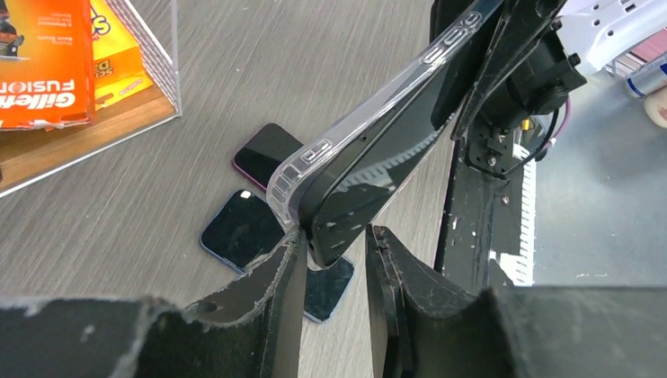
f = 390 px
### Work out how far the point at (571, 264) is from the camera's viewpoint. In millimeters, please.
506 millimeters

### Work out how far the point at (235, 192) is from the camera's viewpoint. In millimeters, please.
400 millimeters

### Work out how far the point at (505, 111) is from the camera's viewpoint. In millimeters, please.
511 millimeters

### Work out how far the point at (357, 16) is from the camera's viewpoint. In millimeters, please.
550 millimeters

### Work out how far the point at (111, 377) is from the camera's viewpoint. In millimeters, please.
31 millimeters

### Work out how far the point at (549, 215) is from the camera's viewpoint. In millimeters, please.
525 millimeters

